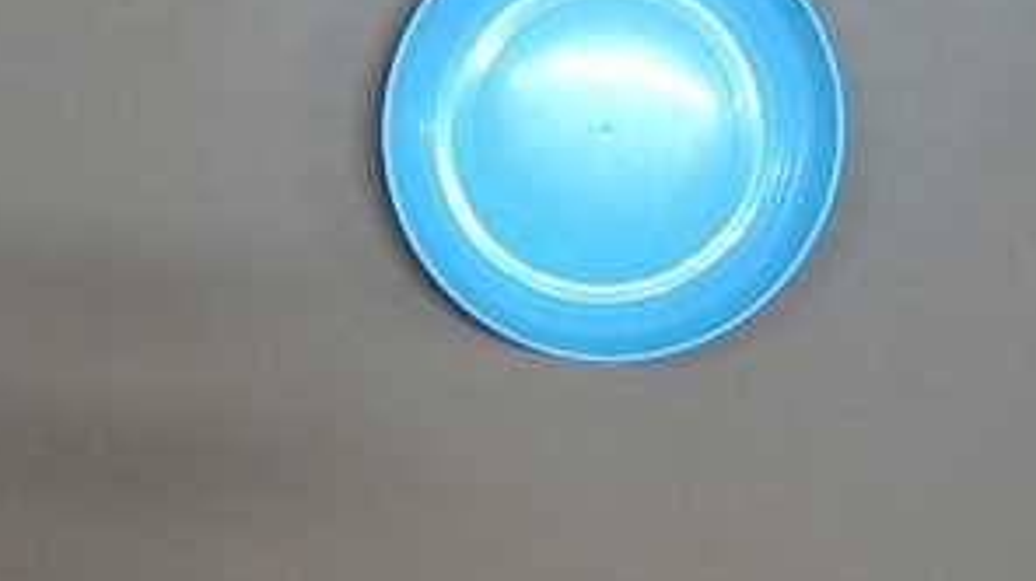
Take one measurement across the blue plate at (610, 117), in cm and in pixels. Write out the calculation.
Real span ≈ 19.7 cm
Edges: (383, 129), (841, 129)
Span in the image = 841 - 383 = 458 px
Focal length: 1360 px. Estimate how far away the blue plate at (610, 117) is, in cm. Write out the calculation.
Depth = focal length × real span / span in the image = 1360 × 19.7 / 458 = 58.5 cm
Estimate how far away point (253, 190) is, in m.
0.596
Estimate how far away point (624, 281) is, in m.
0.598
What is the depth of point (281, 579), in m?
0.615
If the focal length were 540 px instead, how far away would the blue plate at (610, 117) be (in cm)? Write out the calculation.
Depth = focal length × real span / span in the image = 540 × 19.7 / 458 = 23.2 cm
